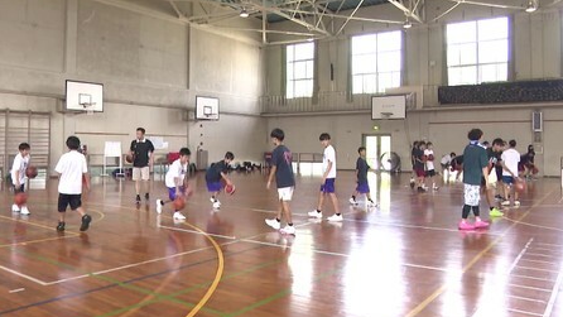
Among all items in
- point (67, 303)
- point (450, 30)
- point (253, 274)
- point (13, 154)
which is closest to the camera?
point (67, 303)

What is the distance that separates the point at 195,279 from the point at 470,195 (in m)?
5.83

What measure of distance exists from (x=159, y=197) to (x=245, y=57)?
794 inches

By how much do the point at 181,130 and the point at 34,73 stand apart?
29.8 feet

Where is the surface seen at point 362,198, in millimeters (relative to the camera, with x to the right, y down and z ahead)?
(2312, 1149, 14282)

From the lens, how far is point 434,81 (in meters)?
29.0

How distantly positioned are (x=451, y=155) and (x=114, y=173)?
15.8m

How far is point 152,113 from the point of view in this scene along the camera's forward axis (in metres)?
25.6

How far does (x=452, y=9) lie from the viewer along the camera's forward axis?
27779mm

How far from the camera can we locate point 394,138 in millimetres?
30512

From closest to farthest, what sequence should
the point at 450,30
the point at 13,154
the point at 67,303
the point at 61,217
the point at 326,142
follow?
1. the point at 67,303
2. the point at 61,217
3. the point at 326,142
4. the point at 13,154
5. the point at 450,30

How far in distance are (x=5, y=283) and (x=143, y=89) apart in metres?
20.8

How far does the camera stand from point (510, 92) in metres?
26.3

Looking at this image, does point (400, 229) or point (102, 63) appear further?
point (102, 63)

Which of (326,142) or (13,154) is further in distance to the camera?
(13,154)

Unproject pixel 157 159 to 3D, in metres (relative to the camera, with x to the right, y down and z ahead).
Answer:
(-6.75, 0.07, 25.87)

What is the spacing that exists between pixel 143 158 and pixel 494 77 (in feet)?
72.3

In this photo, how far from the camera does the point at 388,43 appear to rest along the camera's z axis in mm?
30403

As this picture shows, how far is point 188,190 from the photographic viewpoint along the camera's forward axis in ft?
38.3

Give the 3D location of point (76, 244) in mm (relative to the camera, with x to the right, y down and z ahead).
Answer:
(-3139, 1315, 7257)

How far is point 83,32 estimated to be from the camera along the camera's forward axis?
22.0 meters

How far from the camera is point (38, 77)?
20.2 meters

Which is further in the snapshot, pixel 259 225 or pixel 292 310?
pixel 259 225
